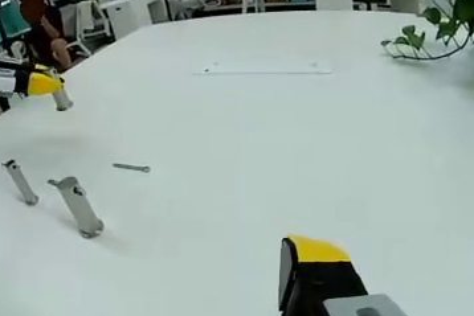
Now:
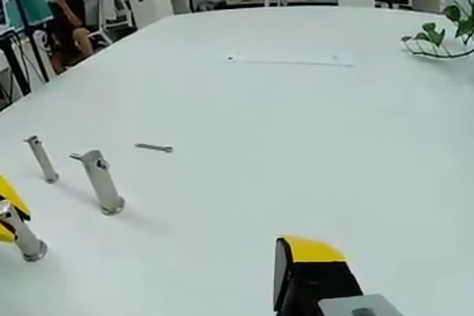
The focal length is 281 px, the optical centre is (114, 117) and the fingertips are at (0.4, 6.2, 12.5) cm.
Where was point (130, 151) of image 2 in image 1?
[108, 171]
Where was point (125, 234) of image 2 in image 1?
[105, 257]
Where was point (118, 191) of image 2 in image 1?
[96, 214]
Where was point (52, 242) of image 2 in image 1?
[32, 268]
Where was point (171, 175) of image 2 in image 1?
[150, 194]
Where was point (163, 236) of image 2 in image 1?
[144, 258]
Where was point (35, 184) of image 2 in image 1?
[14, 207]
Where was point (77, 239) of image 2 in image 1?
[57, 265]
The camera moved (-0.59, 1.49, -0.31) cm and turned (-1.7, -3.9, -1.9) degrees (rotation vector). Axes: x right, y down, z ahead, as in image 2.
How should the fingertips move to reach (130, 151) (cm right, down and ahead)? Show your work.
In image 1: (108, 171)
Lens distortion: too large to triangulate
Estimated depth ~ 35.5 cm
Right of the camera ~ 1.9 cm
Down from the camera ~ 4.2 cm
Offset = (right, down, depth) - fingertips = (1.9, 4.2, 35.5) - (0.4, 6.2, 12.5) = (1.5, -2.0, 23.0) cm
If I closed now, would that point be between the fingertips? no
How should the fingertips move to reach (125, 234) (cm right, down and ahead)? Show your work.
In image 1: (105, 257)
Lens distortion: too large to triangulate
Estimated depth ~ 23.5 cm
Right of the camera ~ 0.9 cm
Down from the camera ~ 10.4 cm
Offset = (right, down, depth) - fingertips = (0.9, 10.4, 23.5) - (0.4, 6.2, 12.5) = (0.5, 4.2, 11.0) cm
If I closed now, would that point be between the fingertips? no
